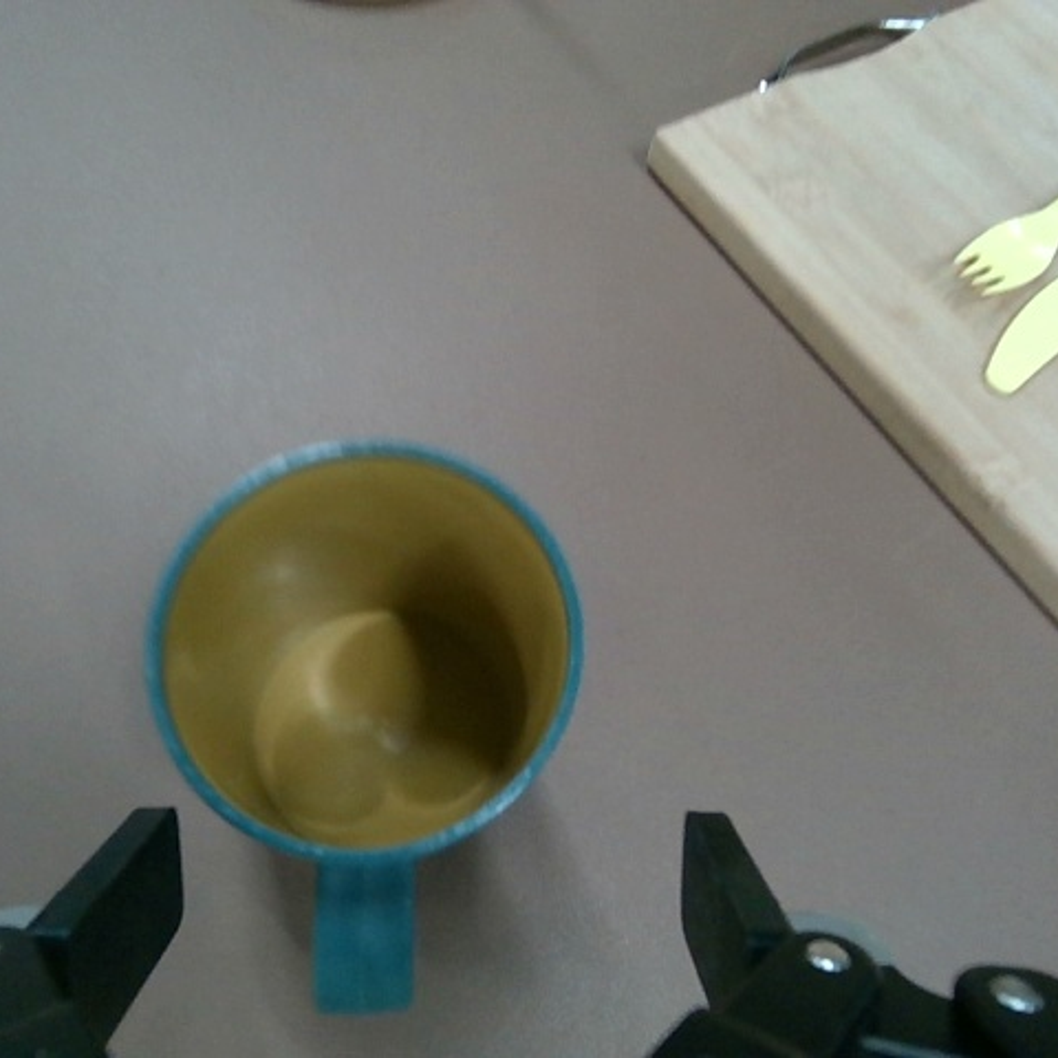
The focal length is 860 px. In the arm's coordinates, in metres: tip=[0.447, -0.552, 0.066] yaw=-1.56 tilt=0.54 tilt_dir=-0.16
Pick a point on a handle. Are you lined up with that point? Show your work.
Handle: at (362, 937)
Going straight down, the gripper lands at: (431, 861)
Offset right in the image ≈ -0.012 m
Offset up in the image ≈ -0.013 m
Image right, in the arm's axes = (cos(yaw), sin(yaw)) = (cos(-1.56), sin(-1.56)) = (0.011, -1.000)
Image up, in the arm's axes = (-sin(yaw), cos(yaw)) = (1.000, 0.011)
Move = offset right × image right + offset up × image up = -0.012 × (0.011, -1.000) + (-0.013) × (1.000, 0.011) = (-0.013, 0.012) m
Goal = tip + move = (0.447, -0.552) + (-0.013, 0.012) = (0.434, -0.540) m
Distance to move = √((-0.013)² + 0.012²) = 0.018 m
Lined up (within 0.02 m)? 0.018 < 0.02, so yes
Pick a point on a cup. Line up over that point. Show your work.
Cup: at (362, 640)
Going straight down, the gripper lands at: (431, 861)
Offset right in the image ≈ -0.019 m
Offset up in the image ≈ 0.070 m
Image right, in the arm's axes = (cos(yaw), sin(yaw)) = (cos(-1.56), sin(-1.56)) = (0.011, -1.000)
Image up, in the arm's axes = (-sin(yaw), cos(yaw)) = (1.000, 0.011)
Move = offset right × image right + offset up × image up = -0.019 × (0.011, -1.000) + 0.070 × (1.000, 0.011) = (0.070, 0.020) m
Goal = tip + move = (0.447, -0.552) + (0.070, 0.020) = (0.517, -0.532) m
Distance to move = √(0.070² + 0.020²) = 0.073 m
Lined up to begin with (within 0.02 m)? 0.073 ≥ 0.02, so no
